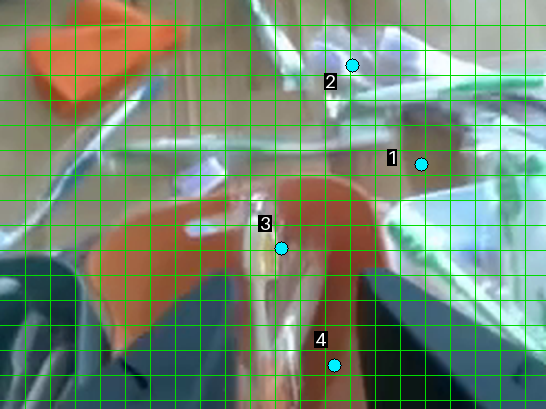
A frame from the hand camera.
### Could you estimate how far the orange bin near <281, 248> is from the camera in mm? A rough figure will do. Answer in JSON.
{"value_mm": 354}

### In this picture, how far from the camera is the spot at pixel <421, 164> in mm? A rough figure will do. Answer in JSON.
{"value_mm": 426}

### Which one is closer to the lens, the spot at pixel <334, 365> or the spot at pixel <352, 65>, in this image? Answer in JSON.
{"value": "spot at pixel <334, 365>"}

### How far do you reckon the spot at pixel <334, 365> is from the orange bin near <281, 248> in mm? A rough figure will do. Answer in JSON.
{"value_mm": 66}

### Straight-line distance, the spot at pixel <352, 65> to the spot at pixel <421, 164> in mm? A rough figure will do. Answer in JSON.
{"value_mm": 90}

